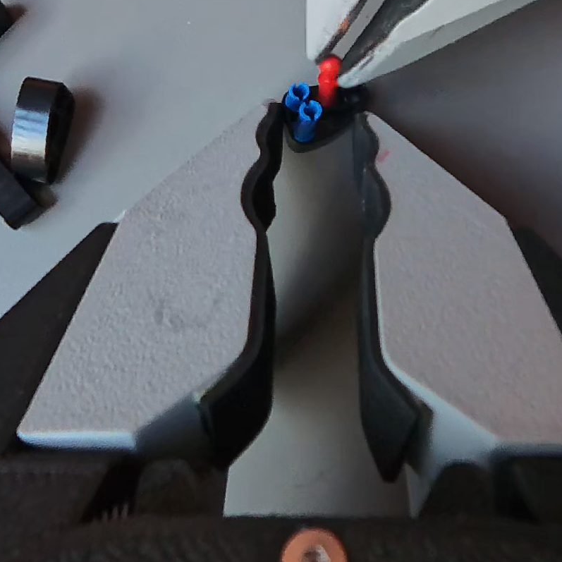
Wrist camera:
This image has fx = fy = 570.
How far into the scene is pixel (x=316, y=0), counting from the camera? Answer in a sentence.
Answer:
The range from the camera to pixel (x=316, y=0) is 116 mm.
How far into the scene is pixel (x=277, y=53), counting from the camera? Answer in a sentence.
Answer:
The range from the camera to pixel (x=277, y=53) is 150 mm.
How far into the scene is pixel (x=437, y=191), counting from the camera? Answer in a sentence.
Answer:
The range from the camera to pixel (x=437, y=191) is 100 mm.
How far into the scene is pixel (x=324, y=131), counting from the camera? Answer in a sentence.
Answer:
The range from the camera to pixel (x=324, y=131) is 144 mm.
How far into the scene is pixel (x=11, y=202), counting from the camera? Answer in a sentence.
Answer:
The range from the camera to pixel (x=11, y=202) is 136 mm.
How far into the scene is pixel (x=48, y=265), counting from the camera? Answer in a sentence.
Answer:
The range from the camera to pixel (x=48, y=265) is 143 mm.
